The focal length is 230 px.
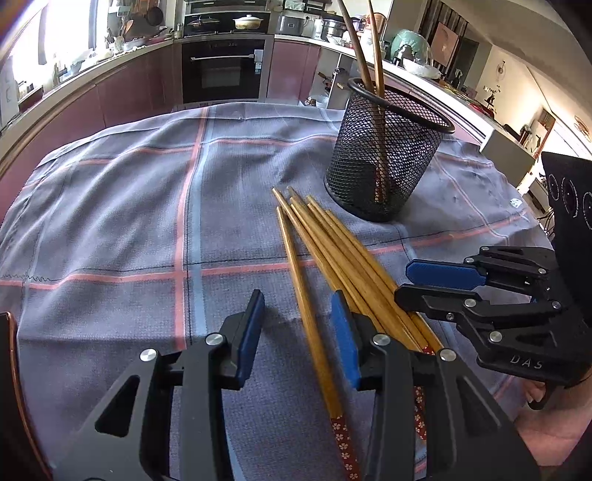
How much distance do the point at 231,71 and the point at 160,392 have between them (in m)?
2.287

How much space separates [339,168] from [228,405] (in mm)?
181

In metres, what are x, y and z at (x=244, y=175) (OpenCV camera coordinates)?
(-0.047, -0.056, 0.191)

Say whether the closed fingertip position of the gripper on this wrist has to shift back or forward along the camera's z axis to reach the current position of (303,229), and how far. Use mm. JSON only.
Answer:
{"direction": "forward", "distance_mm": 33}

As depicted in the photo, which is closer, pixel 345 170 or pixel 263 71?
pixel 345 170

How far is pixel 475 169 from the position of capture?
0.328m

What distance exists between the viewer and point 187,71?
144.9 cm

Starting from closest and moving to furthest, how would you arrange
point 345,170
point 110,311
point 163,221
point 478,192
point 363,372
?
point 363,372 → point 110,311 → point 163,221 → point 345,170 → point 478,192

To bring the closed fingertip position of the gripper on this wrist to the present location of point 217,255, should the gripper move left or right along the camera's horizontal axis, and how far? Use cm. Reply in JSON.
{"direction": "left", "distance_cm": 5.1}

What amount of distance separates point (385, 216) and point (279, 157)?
115 mm

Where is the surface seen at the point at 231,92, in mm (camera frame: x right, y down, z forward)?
(-637, -1411, 1786)

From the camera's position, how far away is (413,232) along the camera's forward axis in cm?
18.5

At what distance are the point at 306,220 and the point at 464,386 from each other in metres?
0.144

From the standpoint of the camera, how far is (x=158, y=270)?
0.403 ft

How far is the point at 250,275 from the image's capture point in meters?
0.136

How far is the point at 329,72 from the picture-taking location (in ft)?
4.814

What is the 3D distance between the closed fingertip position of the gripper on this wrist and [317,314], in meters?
0.015

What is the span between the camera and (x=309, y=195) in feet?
0.615

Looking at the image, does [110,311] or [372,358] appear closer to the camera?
[372,358]

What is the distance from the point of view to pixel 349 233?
168 millimetres

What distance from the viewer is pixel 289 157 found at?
0.214 metres

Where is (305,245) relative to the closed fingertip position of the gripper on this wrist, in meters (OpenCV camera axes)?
(0.006, -0.030, 0.027)

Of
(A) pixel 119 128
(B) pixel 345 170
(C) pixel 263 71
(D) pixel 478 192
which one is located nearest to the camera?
(B) pixel 345 170

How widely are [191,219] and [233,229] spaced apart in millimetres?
33

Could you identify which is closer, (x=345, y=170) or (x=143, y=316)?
(x=143, y=316)

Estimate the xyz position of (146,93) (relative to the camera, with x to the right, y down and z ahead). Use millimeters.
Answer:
(-957, -925, 981)

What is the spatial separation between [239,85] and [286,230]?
7.282 feet
